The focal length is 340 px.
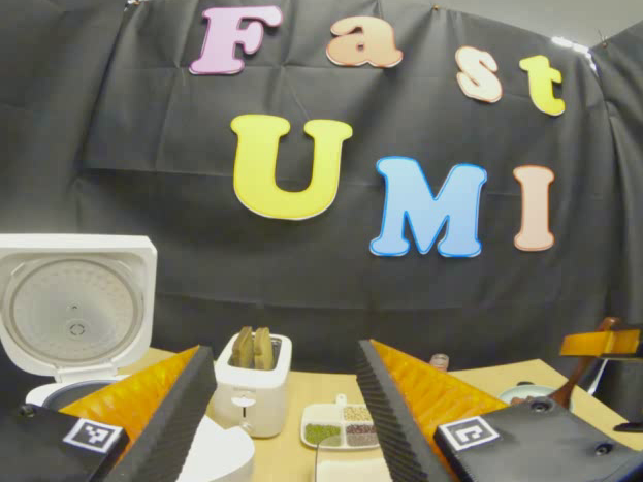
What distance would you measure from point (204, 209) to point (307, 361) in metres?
0.619

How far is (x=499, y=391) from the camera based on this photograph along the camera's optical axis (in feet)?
2.407

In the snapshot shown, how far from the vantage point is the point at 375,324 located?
975mm

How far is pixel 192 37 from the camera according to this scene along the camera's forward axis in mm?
865

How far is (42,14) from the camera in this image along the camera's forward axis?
0.477 metres

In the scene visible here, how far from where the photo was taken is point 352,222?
94.7 centimetres

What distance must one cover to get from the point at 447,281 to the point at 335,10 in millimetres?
1112

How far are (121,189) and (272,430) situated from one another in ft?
2.895

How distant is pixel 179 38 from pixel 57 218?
824 millimetres

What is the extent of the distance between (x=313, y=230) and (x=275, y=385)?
52.3 centimetres

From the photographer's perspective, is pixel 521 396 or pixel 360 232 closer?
pixel 521 396

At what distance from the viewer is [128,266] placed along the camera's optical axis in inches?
16.69

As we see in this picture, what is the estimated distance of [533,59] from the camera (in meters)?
0.929

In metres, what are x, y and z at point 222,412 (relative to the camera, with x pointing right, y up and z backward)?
(-0.176, -0.384, -0.539)

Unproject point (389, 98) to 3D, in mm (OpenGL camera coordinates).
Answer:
(226, 496, -926)

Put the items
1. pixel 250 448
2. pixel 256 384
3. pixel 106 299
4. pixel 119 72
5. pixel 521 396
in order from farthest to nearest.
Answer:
pixel 119 72 > pixel 521 396 > pixel 256 384 > pixel 106 299 > pixel 250 448

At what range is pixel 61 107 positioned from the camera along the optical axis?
71.1 cm

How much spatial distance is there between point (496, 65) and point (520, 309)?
991 mm

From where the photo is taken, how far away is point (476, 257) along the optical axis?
0.968m

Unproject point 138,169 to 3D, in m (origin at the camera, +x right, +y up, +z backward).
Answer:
(-0.566, 0.243, -0.888)

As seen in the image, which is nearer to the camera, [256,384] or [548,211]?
[256,384]

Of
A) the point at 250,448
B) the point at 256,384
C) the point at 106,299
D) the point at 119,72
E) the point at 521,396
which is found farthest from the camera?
the point at 119,72

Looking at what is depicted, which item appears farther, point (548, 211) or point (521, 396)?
point (548, 211)
